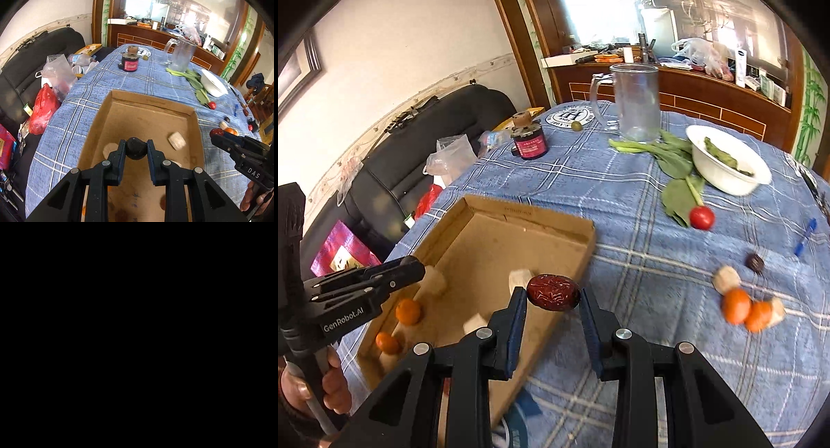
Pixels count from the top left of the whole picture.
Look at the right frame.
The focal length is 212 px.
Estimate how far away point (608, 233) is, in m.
0.235
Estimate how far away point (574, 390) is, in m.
0.145
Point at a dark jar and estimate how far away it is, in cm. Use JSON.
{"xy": [529, 145], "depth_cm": 35.5}
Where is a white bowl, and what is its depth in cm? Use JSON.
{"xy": [727, 173], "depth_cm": 19.2}
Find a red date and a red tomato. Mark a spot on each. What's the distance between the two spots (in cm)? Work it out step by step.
Red date: at (553, 297), depth ≈ 11.1 cm
Red tomato: at (701, 218), depth ≈ 19.3 cm
Difference across the image ≈ 17.6 cm
Depth difference = 19.3 - 11.1 = 8.2 cm
Straight-line distance = sqrt(difference across the image^2 + depth difference^2) = sqrt(17.6^2 + 8.2^2) = 19.4 cm
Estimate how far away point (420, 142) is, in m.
0.854
